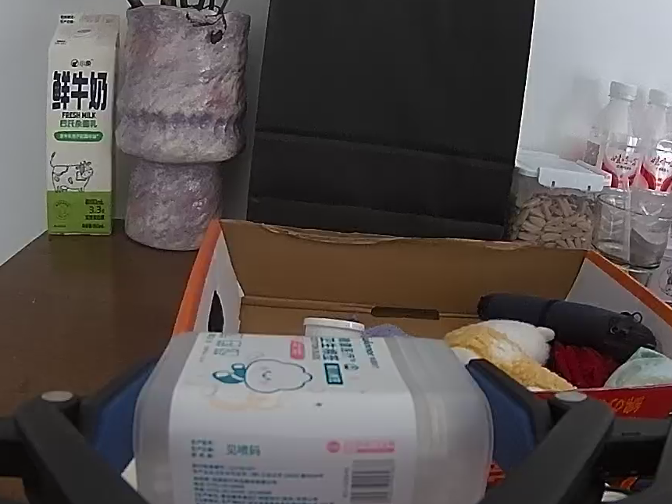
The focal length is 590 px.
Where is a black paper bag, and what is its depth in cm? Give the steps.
Position in the image: (398, 51)
Opposite edges: (261, 74), (522, 103)
Size in the image = √((522 - 261)² + (103 - 74)²) = 263 px
Real size ≈ 25.4 cm
Distance = focal length × real size / size in the image = 590 × 25.4 / 263 = 57.0 cm
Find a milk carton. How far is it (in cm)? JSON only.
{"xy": [85, 44], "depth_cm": 54.9}
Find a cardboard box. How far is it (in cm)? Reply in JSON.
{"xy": [259, 280], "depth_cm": 47.6}
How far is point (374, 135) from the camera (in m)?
0.56
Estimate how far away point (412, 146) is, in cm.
55.8
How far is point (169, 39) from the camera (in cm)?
51.5
